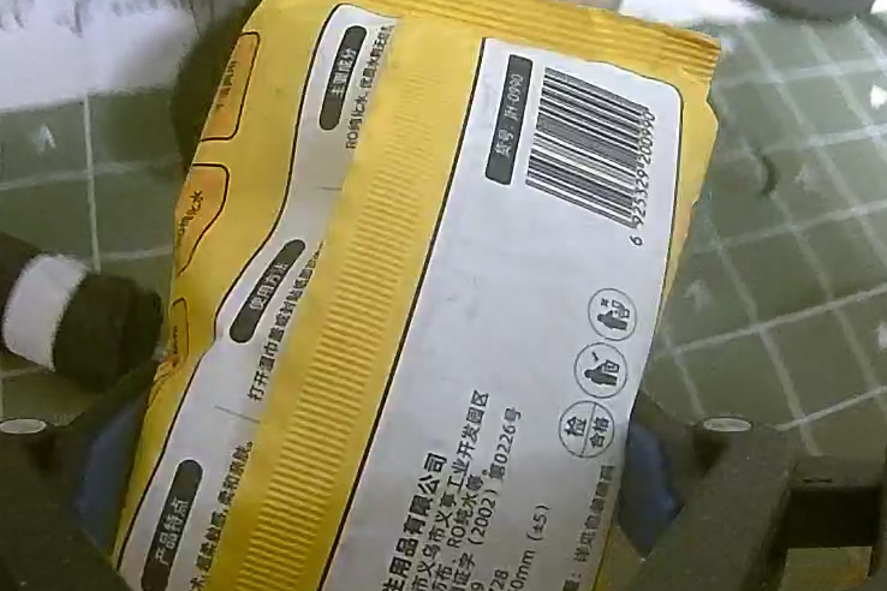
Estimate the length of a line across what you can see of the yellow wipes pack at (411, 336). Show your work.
Physical span ≈ 6.7 cm
Endpoints: (173, 276), (638, 393)
Apparent span = √((638 - 173)² + (393 - 276)²) = 479 px
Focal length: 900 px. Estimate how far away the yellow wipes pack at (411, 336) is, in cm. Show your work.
Depth = focal length × physical span / apparent span = 900 × 6.7 / 479 = 12.6 cm
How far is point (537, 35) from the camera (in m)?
0.15
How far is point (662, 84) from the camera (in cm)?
14.0
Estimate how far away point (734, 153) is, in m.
0.43
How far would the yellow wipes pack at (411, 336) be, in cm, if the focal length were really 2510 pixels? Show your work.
Depth = focal length × physical span / apparent span = 2510 × 6.7 / 479 = 35.1 cm
